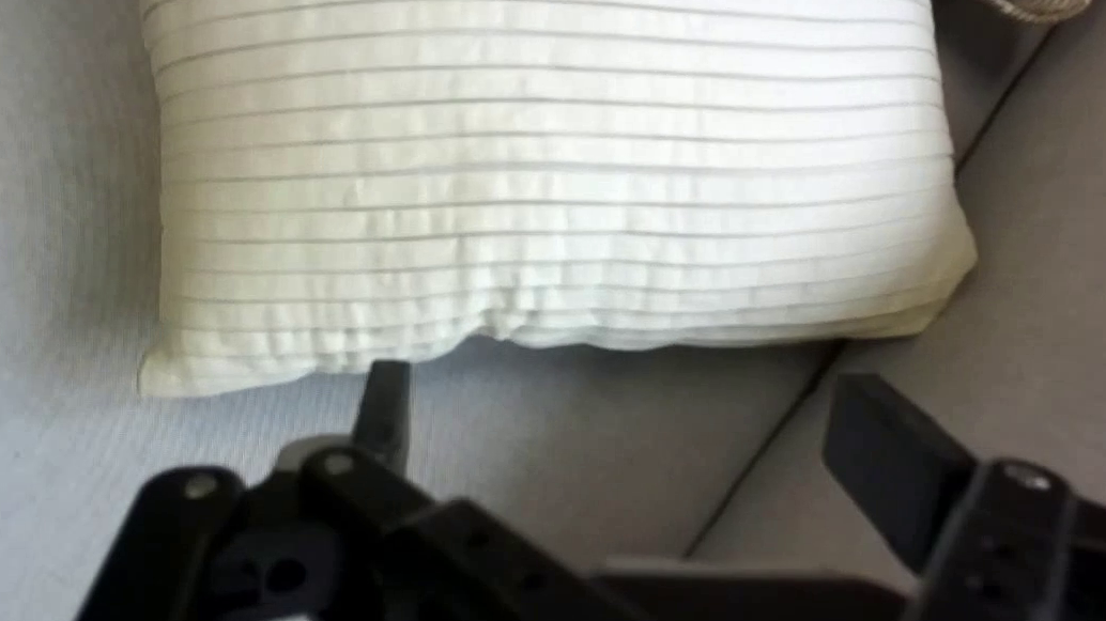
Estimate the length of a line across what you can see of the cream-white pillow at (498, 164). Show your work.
Real size ≈ 38.4 cm
Opposite edges: (162, 166), (953, 162)
Size in pixels = √((953 - 162)² + (166 - 162)²) = 791 px
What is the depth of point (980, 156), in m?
0.45
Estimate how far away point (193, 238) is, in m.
0.34
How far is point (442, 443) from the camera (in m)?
0.44
